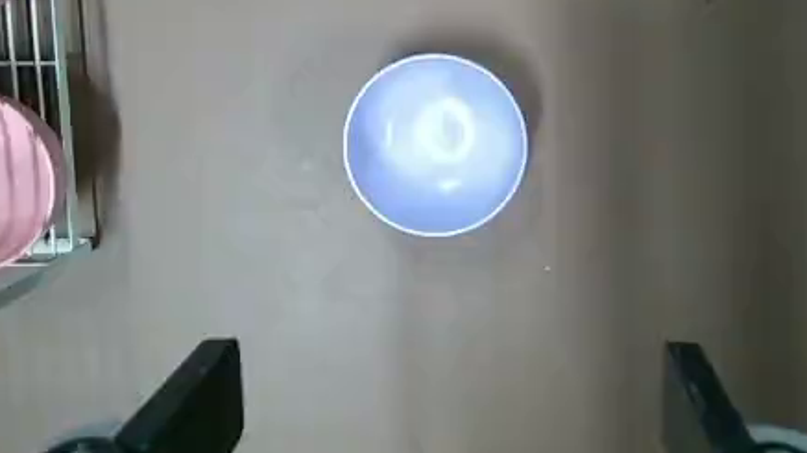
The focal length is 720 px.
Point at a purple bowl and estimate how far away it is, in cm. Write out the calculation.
Pixel: (436, 141)
Opposite edges: (344, 145), (529, 145)
Size in pixels = 529 - 344 = 185 px
Real size: about 13.8 cm
Distance = focal length * real size / size in pixels = 720 * 13.8 / 185 = 53.7 cm
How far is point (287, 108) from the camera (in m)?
0.575
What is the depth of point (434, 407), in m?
0.604
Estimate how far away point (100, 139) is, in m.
0.574
